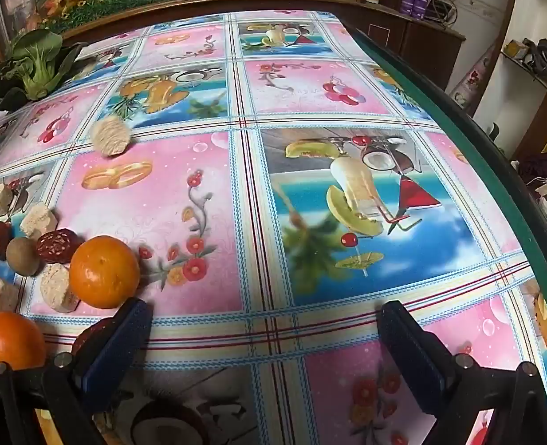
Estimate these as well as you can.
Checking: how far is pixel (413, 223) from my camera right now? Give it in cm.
Close to 14.4 cm.
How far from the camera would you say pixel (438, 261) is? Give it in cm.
Estimated at 12.9 cm.
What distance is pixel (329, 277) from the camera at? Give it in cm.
Looks like 12.3 cm.
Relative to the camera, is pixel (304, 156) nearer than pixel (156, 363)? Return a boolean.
False
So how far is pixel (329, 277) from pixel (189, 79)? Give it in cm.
approx 23.4 cm
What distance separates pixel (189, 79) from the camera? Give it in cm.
Pixel (189, 79) sits about 24.0 cm away.
